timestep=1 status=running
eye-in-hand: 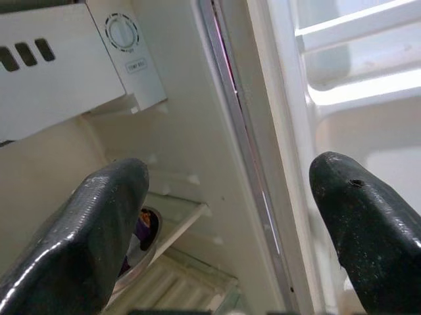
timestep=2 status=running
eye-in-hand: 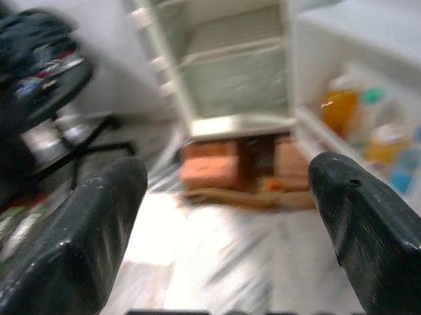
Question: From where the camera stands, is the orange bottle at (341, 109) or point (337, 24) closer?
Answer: The closer one is point (337, 24).

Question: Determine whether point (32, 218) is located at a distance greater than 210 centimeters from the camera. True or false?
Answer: false

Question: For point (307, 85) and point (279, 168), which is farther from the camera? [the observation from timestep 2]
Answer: Point (279, 168) sits farther back.

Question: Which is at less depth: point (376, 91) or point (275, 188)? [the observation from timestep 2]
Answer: That's point (376, 91).

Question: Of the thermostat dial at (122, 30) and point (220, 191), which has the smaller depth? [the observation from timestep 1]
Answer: The thermostat dial at (122, 30) is nearer the lens.

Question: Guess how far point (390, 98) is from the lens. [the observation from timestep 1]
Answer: Roughly 18.1 centimeters from the viewpoint.

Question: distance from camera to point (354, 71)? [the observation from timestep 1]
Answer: It's roughly 22.8 centimeters from the lens.

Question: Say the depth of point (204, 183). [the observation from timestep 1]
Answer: Roughly 40.0 centimeters from the viewpoint.

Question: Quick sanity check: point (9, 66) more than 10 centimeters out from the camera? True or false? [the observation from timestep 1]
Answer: true

